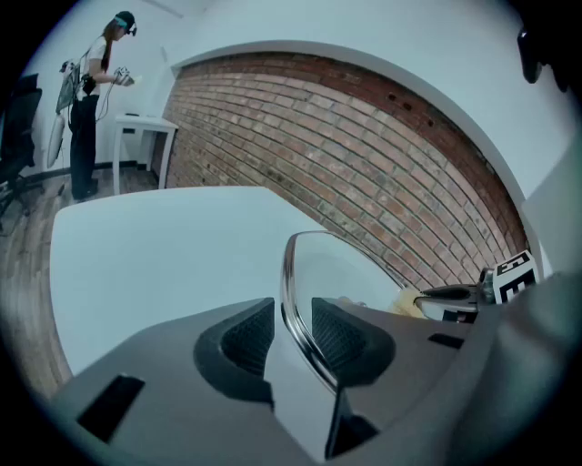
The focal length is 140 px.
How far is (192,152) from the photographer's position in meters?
0.839

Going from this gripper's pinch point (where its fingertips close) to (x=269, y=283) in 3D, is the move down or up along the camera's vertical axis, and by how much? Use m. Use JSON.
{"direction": "down", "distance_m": 0.020}

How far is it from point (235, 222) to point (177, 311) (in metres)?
0.187

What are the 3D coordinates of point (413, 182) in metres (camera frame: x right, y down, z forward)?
(0.479, -0.198, 0.427)

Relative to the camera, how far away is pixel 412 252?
1.601 feet

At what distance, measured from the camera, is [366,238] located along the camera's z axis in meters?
0.557

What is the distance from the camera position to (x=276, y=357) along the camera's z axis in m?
0.110

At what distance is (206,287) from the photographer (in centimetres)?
13.6

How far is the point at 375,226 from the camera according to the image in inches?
20.84

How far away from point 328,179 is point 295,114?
357mm

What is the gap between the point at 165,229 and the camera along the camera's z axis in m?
0.151

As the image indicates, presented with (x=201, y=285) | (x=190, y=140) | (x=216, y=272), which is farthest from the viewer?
(x=190, y=140)

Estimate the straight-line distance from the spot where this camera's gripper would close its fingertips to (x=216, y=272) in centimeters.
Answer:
11.5

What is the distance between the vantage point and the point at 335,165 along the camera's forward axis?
530 mm

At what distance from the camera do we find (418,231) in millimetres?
461

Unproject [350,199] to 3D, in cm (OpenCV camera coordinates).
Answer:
(24.0, -13.5, 54.3)

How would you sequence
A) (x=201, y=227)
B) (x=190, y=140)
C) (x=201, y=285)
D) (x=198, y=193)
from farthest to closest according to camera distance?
(x=190, y=140)
(x=198, y=193)
(x=201, y=227)
(x=201, y=285)

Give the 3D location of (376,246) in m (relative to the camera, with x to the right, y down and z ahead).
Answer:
(0.366, 0.062, 0.545)

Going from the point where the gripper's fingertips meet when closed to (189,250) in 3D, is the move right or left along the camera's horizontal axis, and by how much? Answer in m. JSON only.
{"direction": "left", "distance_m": 0.145}

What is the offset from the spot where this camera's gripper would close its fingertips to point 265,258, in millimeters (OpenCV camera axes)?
(-54, -9, 113)

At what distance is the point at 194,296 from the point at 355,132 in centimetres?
68.8

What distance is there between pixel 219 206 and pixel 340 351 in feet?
1.004

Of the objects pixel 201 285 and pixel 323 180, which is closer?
pixel 201 285

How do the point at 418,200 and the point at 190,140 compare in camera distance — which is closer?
the point at 418,200

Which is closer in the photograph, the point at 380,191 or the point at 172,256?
the point at 172,256

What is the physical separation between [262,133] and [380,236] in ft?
2.460

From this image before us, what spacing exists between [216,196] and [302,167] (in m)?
0.417
